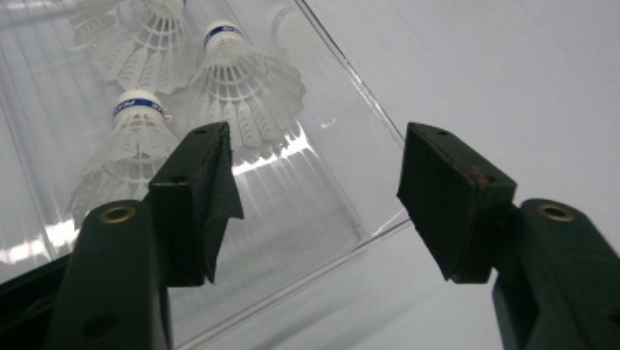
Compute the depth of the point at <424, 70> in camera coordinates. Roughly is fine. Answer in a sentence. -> The point at <424, 70> appears at a camera distance of 27 cm.
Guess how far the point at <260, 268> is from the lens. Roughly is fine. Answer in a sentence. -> In this image, the depth of the point at <260, 268> is roughly 19 cm.
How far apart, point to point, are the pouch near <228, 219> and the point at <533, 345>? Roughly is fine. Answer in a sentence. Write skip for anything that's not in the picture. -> skip
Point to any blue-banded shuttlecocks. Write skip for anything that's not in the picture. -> <247, 81>
